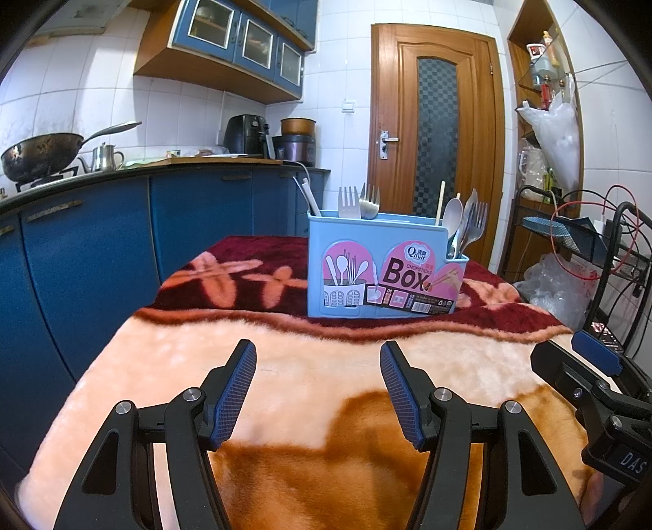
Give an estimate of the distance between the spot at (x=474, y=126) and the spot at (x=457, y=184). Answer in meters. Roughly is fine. They're about 0.40 m apart.
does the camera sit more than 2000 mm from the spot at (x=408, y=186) No
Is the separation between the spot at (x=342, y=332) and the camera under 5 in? No
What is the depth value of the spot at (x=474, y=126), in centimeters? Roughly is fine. Estimated at 108 cm.
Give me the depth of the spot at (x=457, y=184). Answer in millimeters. The depth is 1256 mm.
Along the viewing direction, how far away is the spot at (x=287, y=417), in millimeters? It's about 146 mm away.
